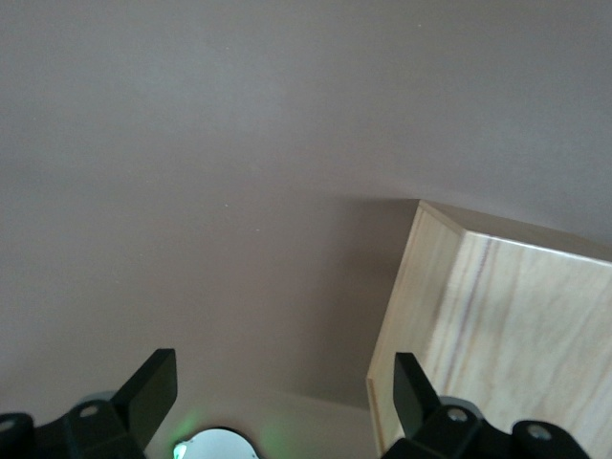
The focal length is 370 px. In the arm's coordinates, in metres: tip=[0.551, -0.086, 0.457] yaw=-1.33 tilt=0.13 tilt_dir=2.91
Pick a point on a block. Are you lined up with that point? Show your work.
Block: at (500, 306)
Where the gripper would land: (319, 214)
Error right in the image ~ 0.211 m
Error up in the image ~ -0.075 m
Image right, in the arm's axes = (cos(yaw), sin(yaw)) = (cos(-1.33), sin(-1.33)) = (0.238, -0.971)
Image up, in the arm's axes = (-sin(yaw), cos(yaw)) = (0.971, 0.238)
Move = error right * image right + error up * image up = 0.211 * (0.238, -0.971) + (-0.075) * (0.971, 0.238) = (-0.023, -0.223) m
Target = tip + move = (0.551, -0.086) + (-0.023, -0.223) = (0.528, -0.309) m
Distance to move = sqrt((-0.023)**2 + (-0.223)**2) = 0.224 m
Lined up (within 0.02 m)? 0.224 >= 0.02, so no
